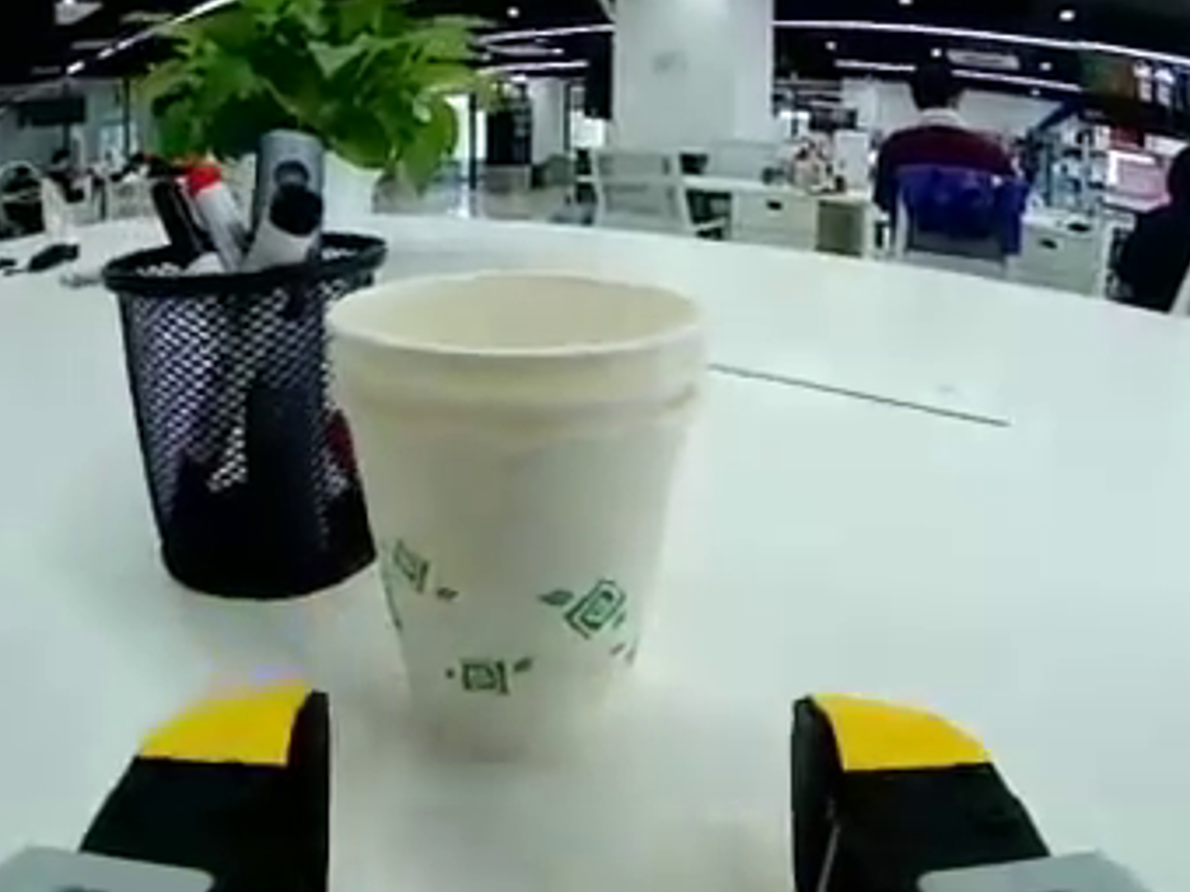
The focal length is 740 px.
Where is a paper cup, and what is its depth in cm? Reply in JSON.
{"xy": [516, 407], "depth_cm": 11.2}
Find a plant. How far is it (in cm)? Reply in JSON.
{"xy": [243, 57], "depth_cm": 61.2}
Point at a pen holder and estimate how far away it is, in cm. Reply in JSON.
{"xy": [243, 435], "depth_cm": 18.4}
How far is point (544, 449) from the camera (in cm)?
11.5
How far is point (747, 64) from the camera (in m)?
4.676
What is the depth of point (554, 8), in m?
4.939
